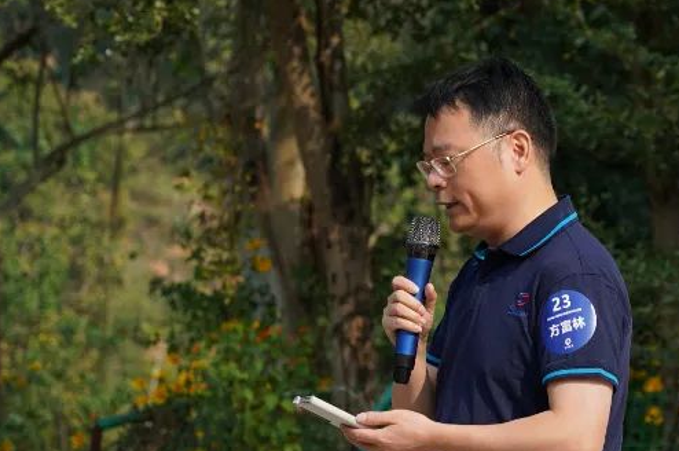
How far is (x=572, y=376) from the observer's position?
3.57m

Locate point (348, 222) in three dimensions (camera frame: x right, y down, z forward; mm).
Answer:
(45, -17, 10072)

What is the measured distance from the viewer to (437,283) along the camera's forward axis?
51.7 feet

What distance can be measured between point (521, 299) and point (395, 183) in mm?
10479

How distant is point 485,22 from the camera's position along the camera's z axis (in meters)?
10.7

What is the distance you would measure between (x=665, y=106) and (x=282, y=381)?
2682 millimetres

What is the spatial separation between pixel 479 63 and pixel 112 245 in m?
23.7

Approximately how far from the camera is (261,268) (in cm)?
1016

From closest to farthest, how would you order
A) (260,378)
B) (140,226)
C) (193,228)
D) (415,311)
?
1. (415,311)
2. (260,378)
3. (193,228)
4. (140,226)

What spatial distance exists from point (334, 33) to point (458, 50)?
0.83m

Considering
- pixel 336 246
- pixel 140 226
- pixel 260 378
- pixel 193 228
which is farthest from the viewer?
pixel 140 226

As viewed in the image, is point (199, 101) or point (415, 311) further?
point (199, 101)

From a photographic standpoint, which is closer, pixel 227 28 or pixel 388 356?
pixel 388 356

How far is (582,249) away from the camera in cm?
374

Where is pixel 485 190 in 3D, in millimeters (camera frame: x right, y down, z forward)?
(271, -65, 3766)

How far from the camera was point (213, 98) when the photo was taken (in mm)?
13217

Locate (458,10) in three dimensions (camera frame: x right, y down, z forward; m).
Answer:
(0.64, -1.15, 10.91)

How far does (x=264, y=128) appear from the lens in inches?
469

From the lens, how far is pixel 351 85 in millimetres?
11286

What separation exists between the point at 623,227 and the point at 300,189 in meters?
1.83

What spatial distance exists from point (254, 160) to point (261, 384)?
365 centimetres

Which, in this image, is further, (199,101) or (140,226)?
(140,226)

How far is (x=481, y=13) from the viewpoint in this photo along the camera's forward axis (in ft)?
36.2
